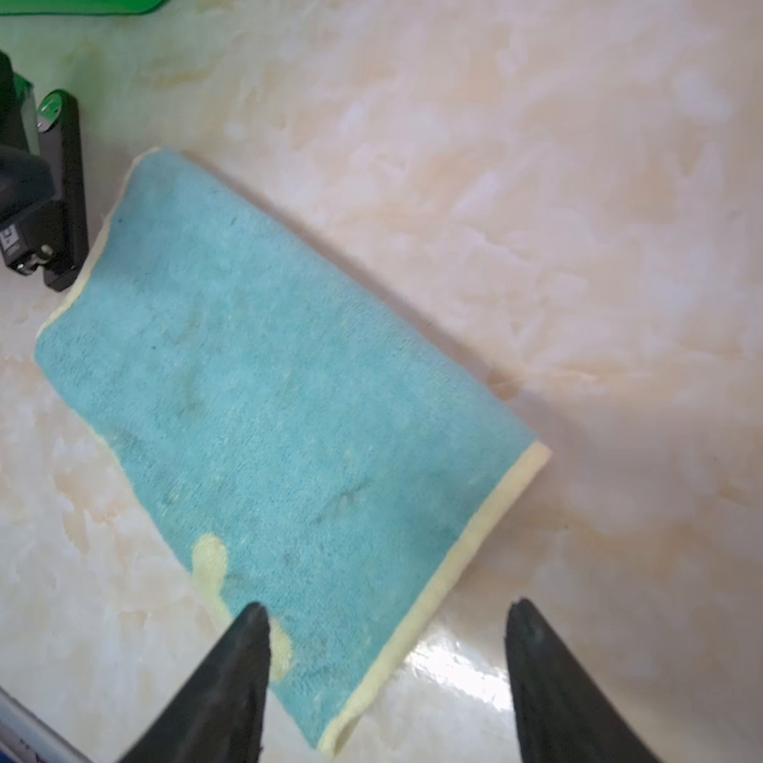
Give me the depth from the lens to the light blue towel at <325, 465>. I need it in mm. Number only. 171
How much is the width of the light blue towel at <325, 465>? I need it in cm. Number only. 14.0
